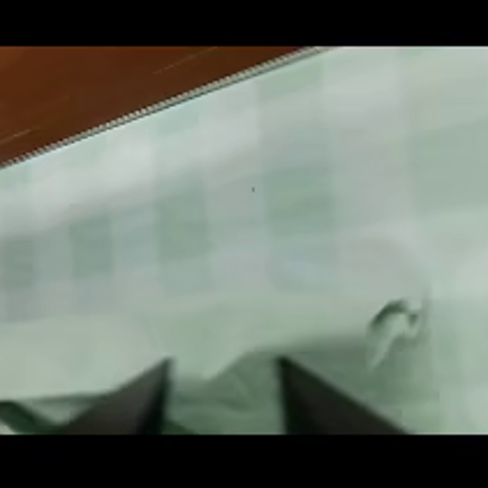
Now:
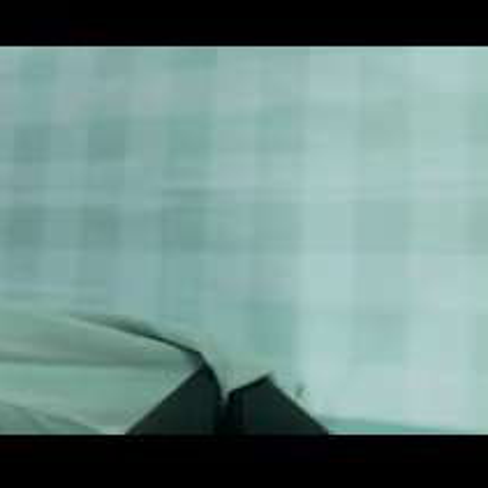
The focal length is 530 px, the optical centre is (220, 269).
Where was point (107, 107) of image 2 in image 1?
[105, 313]
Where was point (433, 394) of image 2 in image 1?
out of view
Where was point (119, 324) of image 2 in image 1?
out of view
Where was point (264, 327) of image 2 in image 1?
out of view
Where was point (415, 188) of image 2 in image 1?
out of view
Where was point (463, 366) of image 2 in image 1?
out of view
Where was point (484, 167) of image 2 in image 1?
out of view
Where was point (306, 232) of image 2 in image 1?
out of view
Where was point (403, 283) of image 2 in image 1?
out of view
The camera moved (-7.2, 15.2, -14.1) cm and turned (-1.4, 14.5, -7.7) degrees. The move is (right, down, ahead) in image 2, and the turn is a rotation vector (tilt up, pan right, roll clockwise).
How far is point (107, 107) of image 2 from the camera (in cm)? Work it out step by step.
In image 1: (105, 313)
Lens distortion: small
Corrected for the turn = (105, 313) rotated by (1.4, -14.5, 7.7) degrees = (-51, 277)
Parallax in y = 277 − 107 = 170 px
Pixels from centre = 277 − 269 = 8 px
Depth = (focal length × move down − pixels from centre × move ahead) ÷ parallax = (530 × 15.2 − 8 × (-14.1)) ÷ 170 = (8056 − (-112.8)) ÷ 170 = 8168.8 ÷ 170 = 48.1 cm
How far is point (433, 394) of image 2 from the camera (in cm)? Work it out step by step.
In image 1: out of view, so can't triangulate
Depth by eye ≈ 36.4 cm
